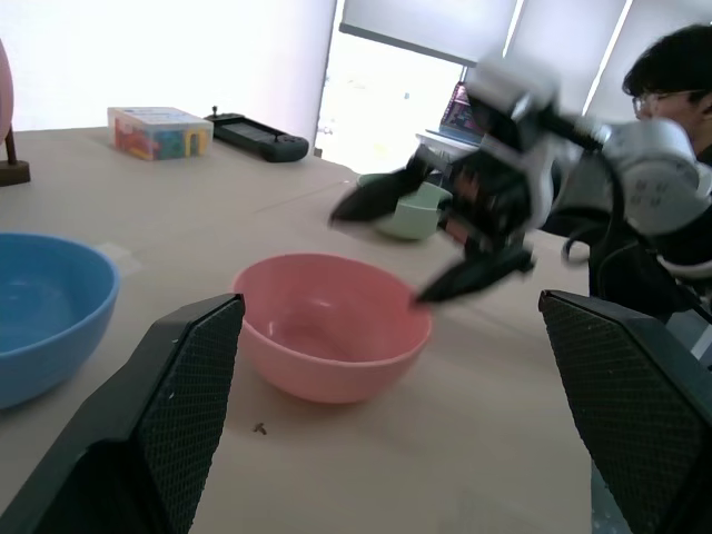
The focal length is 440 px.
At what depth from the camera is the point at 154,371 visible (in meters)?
0.07

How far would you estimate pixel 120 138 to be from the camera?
0.66 meters

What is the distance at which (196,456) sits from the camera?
0.237 ft

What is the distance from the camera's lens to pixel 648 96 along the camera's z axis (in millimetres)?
918

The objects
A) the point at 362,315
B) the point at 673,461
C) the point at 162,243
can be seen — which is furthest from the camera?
the point at 162,243

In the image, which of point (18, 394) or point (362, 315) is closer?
point (18, 394)

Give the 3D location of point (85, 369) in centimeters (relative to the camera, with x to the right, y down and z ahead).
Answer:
(-16.1, 5.9, 25.9)

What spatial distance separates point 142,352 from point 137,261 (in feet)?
1.15

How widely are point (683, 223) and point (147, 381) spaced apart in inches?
13.66

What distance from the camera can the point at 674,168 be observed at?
280mm

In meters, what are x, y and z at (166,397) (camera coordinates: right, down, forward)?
(-0.027, 0.018, 0.063)

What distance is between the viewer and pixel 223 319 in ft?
0.28

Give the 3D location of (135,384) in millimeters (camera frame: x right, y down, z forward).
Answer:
(-32, 16, 63)

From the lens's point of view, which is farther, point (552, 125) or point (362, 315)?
point (362, 315)

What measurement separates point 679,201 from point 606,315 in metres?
0.28

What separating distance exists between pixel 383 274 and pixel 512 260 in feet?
0.31

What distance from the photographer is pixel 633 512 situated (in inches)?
2.70

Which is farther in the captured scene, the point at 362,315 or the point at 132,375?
the point at 362,315

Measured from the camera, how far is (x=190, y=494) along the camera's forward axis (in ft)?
0.23

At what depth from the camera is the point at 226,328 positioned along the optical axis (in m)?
0.09

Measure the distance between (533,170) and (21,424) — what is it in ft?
1.02

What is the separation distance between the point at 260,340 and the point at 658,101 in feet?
3.42

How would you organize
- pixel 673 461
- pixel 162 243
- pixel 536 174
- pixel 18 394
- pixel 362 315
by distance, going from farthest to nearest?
1. pixel 162 243
2. pixel 362 315
3. pixel 536 174
4. pixel 18 394
5. pixel 673 461
